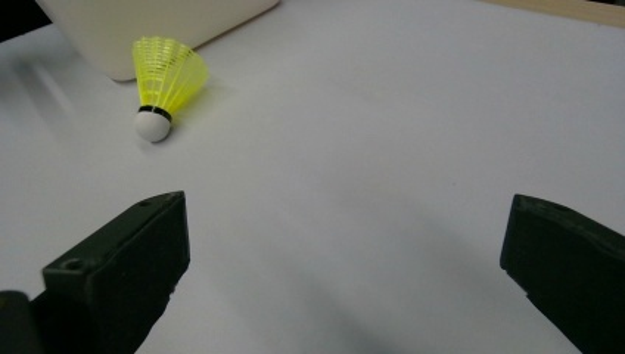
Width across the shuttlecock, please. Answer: 2.0 in
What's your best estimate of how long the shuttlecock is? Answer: 2.9 in
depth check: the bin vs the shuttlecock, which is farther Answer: the bin
